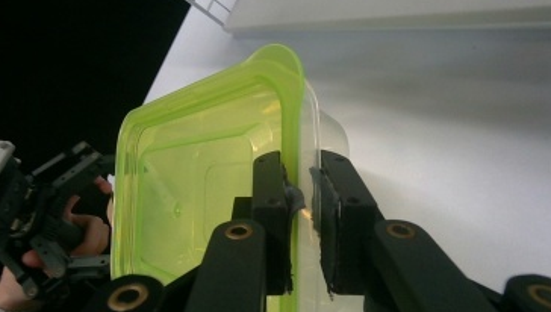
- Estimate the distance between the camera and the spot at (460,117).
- Around 15.1 centimetres.
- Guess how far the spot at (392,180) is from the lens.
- Around 16.5 centimetres.
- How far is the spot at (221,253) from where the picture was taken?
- Around 6.4 centimetres.
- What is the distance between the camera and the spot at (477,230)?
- Around 13.1 centimetres.
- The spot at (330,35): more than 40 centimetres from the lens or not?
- No.
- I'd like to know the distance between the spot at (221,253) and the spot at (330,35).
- Around 21.0 centimetres.
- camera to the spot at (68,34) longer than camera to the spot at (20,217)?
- Yes.
